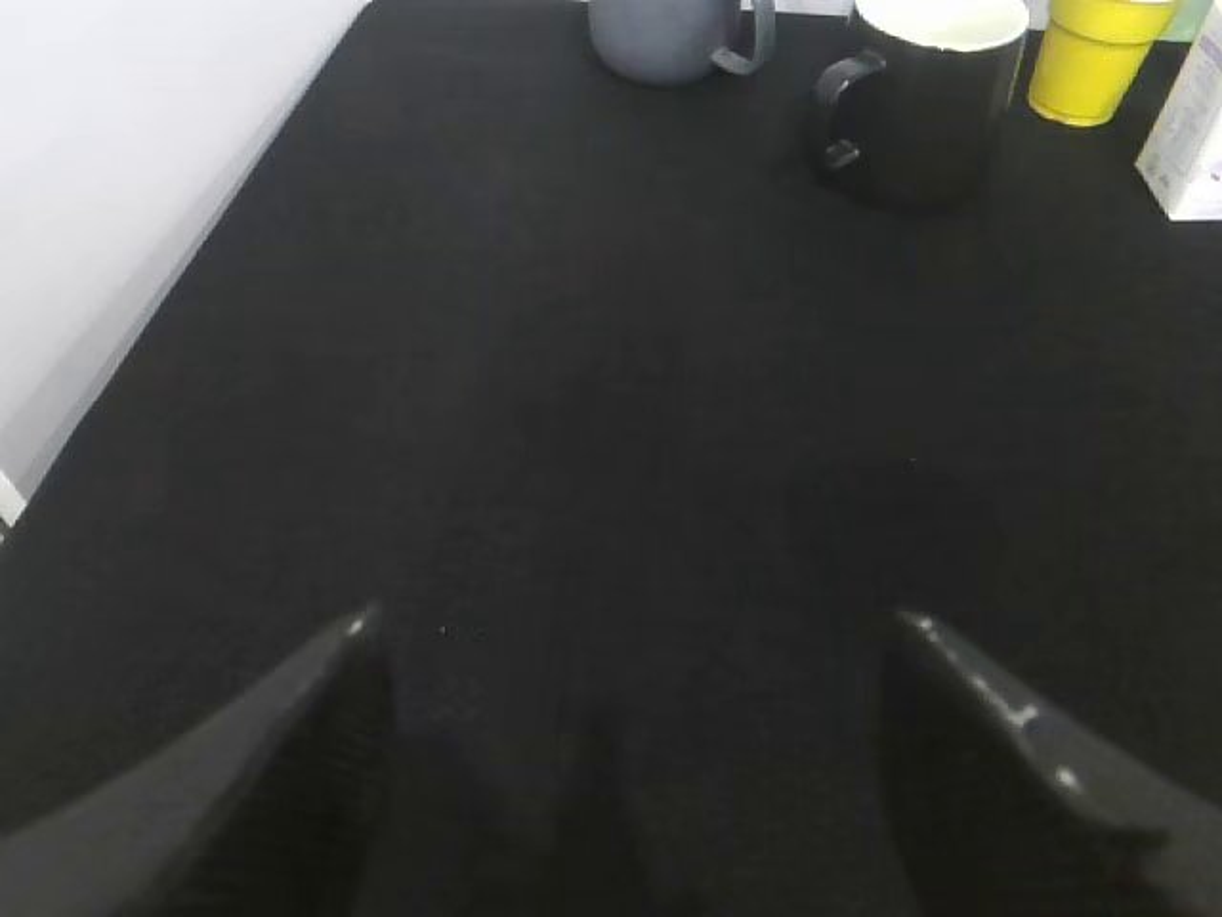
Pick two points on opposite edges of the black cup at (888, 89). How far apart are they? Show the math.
Physical span ~ 9.4 cm
Edges: (820, 76), (1003, 113)
Span in pixels = sqrt((1003 - 820)**2 + (113 - 76)**2) = 187 px
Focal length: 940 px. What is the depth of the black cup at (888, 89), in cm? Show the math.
Depth = focal length * physical span / span in pixels = 940 * 9.4 / 187 = 47.3 cm
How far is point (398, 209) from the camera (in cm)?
47.2
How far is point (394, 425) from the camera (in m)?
0.375
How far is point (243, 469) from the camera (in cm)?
36.0
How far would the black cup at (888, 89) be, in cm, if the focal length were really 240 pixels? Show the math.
Depth = focal length * physical span / span in pixels = 240 * 9.4 / 187 = 12.1 cm
